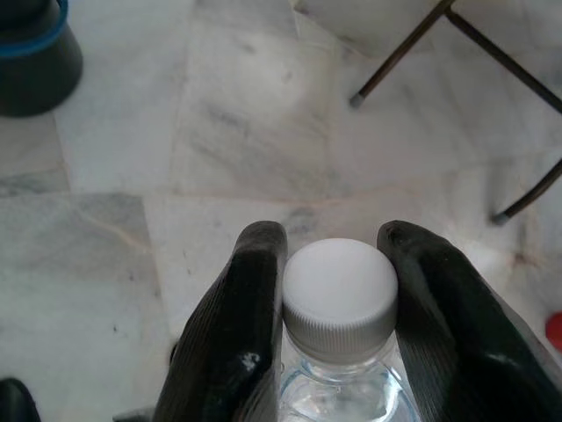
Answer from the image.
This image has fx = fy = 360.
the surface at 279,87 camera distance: 78.4 centimeters.
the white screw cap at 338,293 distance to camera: 7.8 centimeters.
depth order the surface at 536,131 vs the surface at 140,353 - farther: The surface at 536,131.
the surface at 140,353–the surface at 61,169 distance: 38.2 centimeters.
